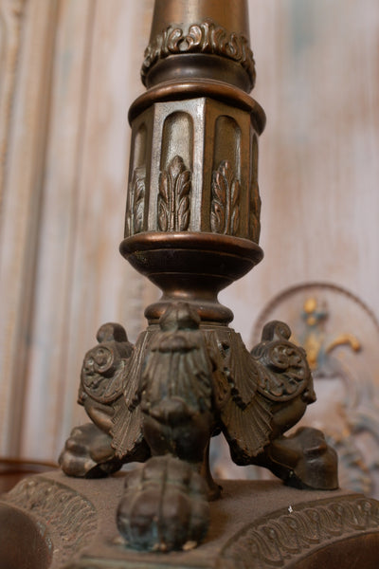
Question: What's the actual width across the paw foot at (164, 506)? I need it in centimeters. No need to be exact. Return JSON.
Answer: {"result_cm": 3}

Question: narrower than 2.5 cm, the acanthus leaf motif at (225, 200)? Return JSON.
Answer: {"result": true}

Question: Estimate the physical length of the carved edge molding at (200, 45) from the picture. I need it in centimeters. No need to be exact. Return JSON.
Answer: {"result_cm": 4}

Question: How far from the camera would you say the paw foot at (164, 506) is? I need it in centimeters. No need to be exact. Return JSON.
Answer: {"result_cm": 26}

